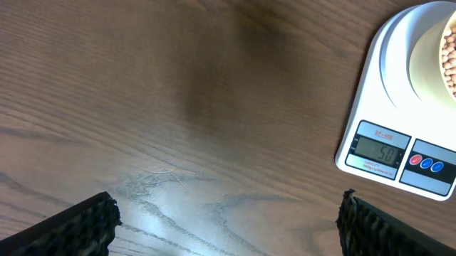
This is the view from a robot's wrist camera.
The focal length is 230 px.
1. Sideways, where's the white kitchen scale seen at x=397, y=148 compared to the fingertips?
19.5 centimeters to the right
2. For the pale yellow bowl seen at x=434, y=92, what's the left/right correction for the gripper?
20.5 centimeters to the right
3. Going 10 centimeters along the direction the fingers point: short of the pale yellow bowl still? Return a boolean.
true
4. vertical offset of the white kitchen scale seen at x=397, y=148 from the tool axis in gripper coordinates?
6.5 centimeters down
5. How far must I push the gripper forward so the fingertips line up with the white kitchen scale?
15.8 centimeters
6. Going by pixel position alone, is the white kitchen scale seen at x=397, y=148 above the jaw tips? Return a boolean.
true
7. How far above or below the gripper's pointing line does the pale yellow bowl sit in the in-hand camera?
0.4 centimeters up
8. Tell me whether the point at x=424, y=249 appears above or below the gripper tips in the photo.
below
